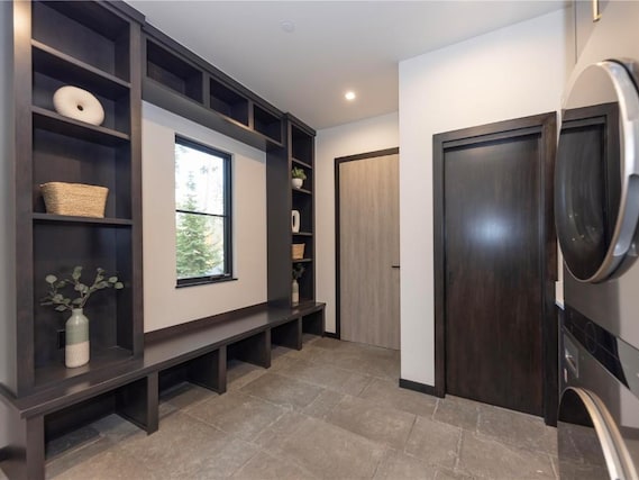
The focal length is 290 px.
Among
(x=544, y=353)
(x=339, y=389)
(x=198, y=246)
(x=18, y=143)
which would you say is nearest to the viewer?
(x=18, y=143)

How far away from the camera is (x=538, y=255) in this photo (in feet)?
6.06

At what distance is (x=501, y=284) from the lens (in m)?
1.97

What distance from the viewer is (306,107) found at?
3.09m

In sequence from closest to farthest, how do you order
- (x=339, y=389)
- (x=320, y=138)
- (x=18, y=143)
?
(x=18, y=143)
(x=339, y=389)
(x=320, y=138)

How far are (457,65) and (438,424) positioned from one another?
2.46m

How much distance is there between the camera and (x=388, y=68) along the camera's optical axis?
238cm

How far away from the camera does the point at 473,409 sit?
195 centimetres

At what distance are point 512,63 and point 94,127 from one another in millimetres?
2633

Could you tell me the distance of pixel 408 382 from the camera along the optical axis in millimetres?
2254

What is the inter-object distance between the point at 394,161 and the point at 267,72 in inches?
60.4

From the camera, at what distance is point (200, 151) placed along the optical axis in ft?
9.16

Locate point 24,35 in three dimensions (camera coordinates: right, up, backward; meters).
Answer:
(-1.40, 0.97, -1.45)

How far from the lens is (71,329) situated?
170 centimetres

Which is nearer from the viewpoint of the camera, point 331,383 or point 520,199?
point 520,199

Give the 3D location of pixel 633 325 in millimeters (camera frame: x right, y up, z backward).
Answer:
(586, -159, -513)

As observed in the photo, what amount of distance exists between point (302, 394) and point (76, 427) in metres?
1.41

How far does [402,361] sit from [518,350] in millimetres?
816

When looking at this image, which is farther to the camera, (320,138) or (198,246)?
(320,138)

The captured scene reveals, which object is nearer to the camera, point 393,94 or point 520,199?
point 520,199

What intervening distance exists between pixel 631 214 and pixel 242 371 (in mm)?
2784

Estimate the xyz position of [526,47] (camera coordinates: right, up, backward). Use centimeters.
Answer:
(136, 126, -184)

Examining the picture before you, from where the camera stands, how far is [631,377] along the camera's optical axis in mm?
527
